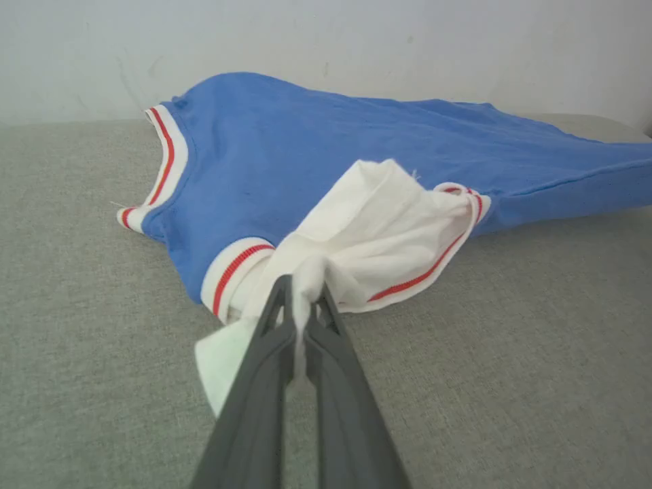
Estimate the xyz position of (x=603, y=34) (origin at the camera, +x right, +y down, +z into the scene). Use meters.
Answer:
(0.514, -0.388, 0.606)

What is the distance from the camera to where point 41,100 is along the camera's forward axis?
1.233 feet

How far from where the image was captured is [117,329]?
0.524 feet

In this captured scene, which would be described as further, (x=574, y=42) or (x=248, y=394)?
(x=574, y=42)

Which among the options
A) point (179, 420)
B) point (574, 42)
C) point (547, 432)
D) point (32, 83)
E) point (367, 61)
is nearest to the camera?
point (179, 420)

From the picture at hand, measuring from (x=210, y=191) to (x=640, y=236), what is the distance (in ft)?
1.16

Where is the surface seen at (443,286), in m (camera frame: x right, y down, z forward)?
(0.071, 0.026, 0.210)

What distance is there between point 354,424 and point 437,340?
0.459 ft

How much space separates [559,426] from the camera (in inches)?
6.77

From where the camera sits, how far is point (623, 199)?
22.5 centimetres

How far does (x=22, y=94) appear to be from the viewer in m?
0.36

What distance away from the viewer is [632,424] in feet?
0.60

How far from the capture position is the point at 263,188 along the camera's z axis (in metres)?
0.22

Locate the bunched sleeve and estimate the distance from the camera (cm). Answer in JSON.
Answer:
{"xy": [374, 231], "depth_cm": 12.7}

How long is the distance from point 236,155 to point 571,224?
0.28 meters

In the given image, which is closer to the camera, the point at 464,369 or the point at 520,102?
the point at 464,369

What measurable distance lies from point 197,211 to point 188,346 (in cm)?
7.8

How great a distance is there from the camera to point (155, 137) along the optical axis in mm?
281
